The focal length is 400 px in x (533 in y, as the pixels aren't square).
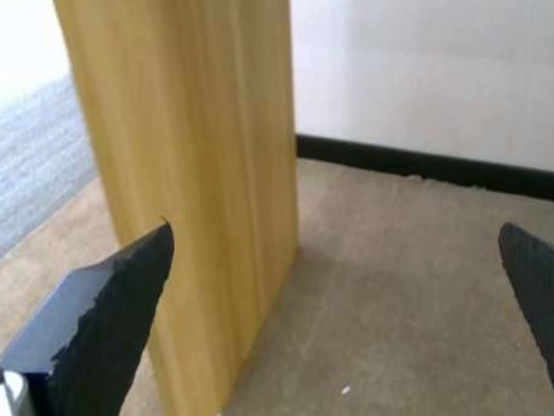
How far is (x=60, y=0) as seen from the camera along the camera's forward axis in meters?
0.29

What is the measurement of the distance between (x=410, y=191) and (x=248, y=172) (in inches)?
18.96

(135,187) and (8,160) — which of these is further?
(8,160)

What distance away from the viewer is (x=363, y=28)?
2.832ft

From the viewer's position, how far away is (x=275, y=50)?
0.59 meters

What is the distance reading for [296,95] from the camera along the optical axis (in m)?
0.99

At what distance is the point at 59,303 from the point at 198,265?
380 millimetres

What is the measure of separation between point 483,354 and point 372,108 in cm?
49.2

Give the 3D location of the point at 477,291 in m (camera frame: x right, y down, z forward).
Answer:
(0.352, 0.110, 0.669)

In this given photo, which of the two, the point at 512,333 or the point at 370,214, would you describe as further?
the point at 370,214

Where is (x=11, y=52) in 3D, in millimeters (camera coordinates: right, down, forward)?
(-1236, -540, 1982)

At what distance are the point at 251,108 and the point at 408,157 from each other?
1.666 ft

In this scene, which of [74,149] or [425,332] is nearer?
[425,332]

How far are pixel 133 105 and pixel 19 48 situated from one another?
206.2 centimetres

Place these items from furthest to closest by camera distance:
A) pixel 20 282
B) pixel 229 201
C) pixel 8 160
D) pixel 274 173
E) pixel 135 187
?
pixel 8 160 > pixel 20 282 > pixel 274 173 > pixel 229 201 > pixel 135 187

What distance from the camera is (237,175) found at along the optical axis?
1.744ft

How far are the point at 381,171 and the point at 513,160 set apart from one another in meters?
0.29

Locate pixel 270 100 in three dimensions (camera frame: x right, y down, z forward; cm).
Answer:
(-0.8, -11.7, 59.9)

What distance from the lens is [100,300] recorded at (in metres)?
0.09

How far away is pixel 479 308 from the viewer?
642 millimetres

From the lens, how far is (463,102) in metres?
0.83

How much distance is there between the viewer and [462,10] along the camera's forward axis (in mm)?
772

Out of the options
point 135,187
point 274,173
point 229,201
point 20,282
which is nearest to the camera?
point 135,187
